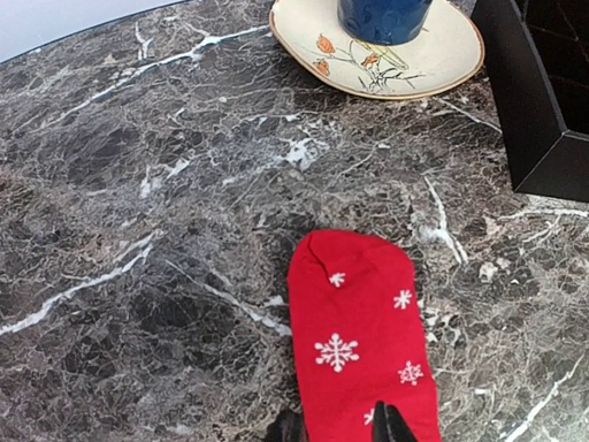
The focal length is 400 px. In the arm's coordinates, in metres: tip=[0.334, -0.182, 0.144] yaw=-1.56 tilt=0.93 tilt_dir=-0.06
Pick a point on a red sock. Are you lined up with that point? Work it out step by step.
Red sock: pixel (356, 320)
Spot straight below the gripper: (316, 417)
Offset right in the image ≈ 0.024 m
Offset up in the image ≈ 0.057 m
Image right, in the arm's axes = (cos(yaw), sin(yaw)) = (cos(-1.56), sin(-1.56)) = (0.011, -1.000)
Image up, in the arm's axes = (-sin(yaw), cos(yaw)) = (1.000, 0.011)
Move = offset right · image right + offset up · image up = 0.024 · (0.011, -1.000) + 0.057 · (1.000, 0.011) = (0.057, -0.023) m
Goal = tip + move = (0.334, -0.182) + (0.057, -0.023) = (0.391, -0.205) m
Length of the move = √(0.057² + (-0.023)²) = 0.061 m
Lined up (within 0.02 m)? 0.061 ≥ 0.02, so no
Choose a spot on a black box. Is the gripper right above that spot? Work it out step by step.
Black box: pixel (586, 45)
Spot straight below the gripper: (316, 417)
Offset right in the image ≈ 0.268 m
Offset up in the image ≈ 0.304 m
Image right, in the arm's axes = (cos(yaw), sin(yaw)) = (cos(-1.56), sin(-1.56)) = (0.011, -1.000)
Image up, in the arm's axes = (-sin(yaw), cos(yaw)) = (1.000, 0.011)
Move = offset right · image right + offset up · image up = 0.268 · (0.011, -1.000) + 0.304 · (1.000, 0.011) = (0.307, -0.265) m
Goal = tip + move = (0.334, -0.182) + (0.307, -0.265) = (0.641, -0.447) m
Length of the move = √(0.307² + (-0.265)²) = 0.406 m
Lined up (within 0.02 m)? 0.406 ≥ 0.02, so no
